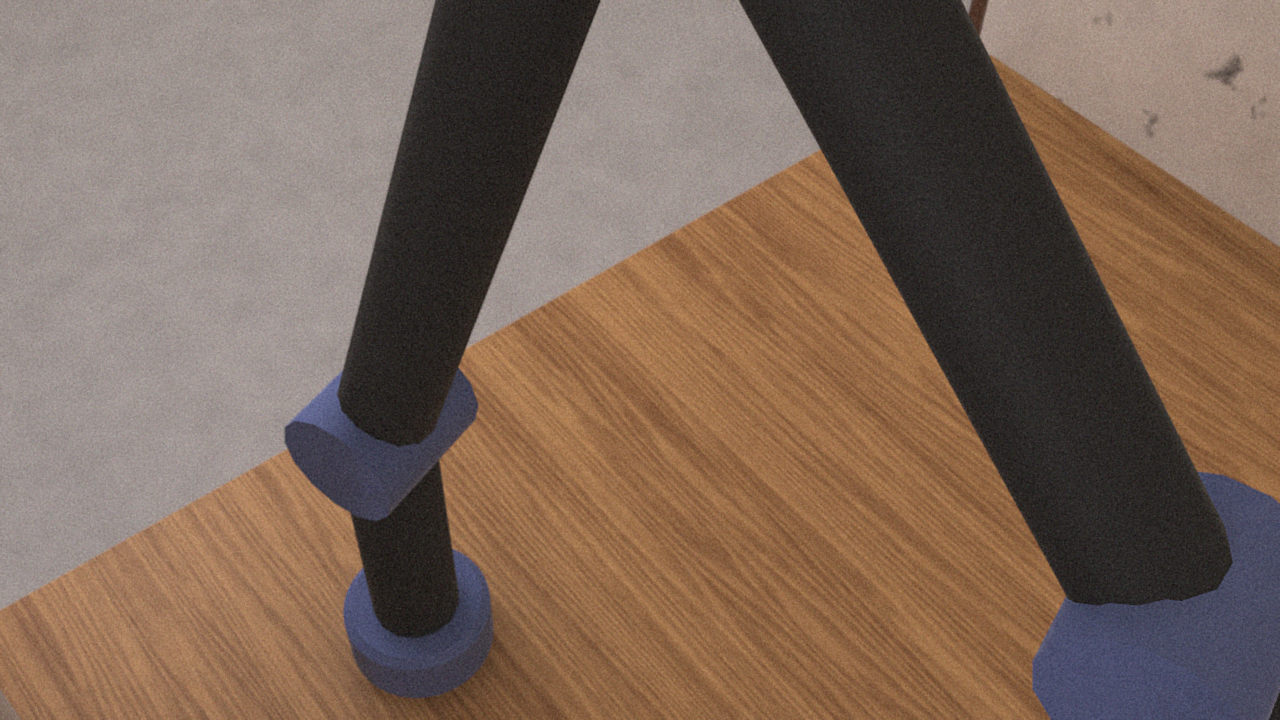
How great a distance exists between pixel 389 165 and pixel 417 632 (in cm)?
127.9

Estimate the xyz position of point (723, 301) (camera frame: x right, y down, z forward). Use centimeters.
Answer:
(5.0, -3.5, 86.4)

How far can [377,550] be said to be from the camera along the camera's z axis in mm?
621

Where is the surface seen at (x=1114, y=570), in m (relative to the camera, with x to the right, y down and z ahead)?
(0.109, 0.048, 0.334)

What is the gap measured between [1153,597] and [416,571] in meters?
0.371

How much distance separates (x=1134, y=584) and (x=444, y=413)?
0.308 metres

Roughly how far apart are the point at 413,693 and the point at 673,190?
4.050 feet

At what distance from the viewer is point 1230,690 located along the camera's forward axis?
325 millimetres

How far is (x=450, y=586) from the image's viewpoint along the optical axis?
66.6 cm

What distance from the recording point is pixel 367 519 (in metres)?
0.605

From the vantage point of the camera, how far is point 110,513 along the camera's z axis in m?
1.519

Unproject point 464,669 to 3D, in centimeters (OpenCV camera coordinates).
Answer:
(-8.3, 14.6, 68.7)

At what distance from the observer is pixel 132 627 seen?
716 millimetres

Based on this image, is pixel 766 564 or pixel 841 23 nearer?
pixel 841 23

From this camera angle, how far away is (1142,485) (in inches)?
12.86

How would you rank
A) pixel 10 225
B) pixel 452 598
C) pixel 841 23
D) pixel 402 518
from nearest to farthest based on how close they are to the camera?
pixel 841 23
pixel 402 518
pixel 452 598
pixel 10 225

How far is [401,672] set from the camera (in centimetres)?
67.1

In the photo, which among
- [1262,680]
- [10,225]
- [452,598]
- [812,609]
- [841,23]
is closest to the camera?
[841,23]

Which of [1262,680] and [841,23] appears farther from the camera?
[1262,680]

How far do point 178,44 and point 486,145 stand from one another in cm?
177.8

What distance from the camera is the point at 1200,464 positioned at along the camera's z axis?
0.793 metres
